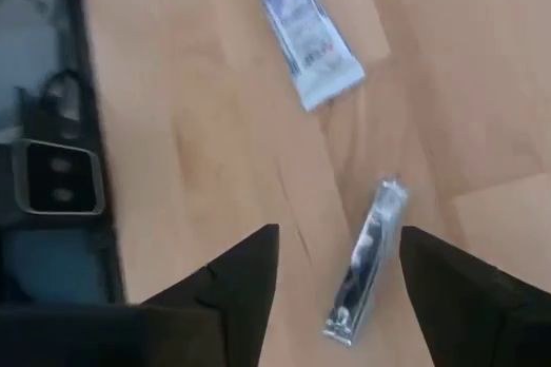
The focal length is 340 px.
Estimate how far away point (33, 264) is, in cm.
23.9
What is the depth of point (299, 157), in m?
0.19
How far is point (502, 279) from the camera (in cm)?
7.0
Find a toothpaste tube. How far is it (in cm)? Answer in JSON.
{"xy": [328, 71], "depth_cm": 17.9}
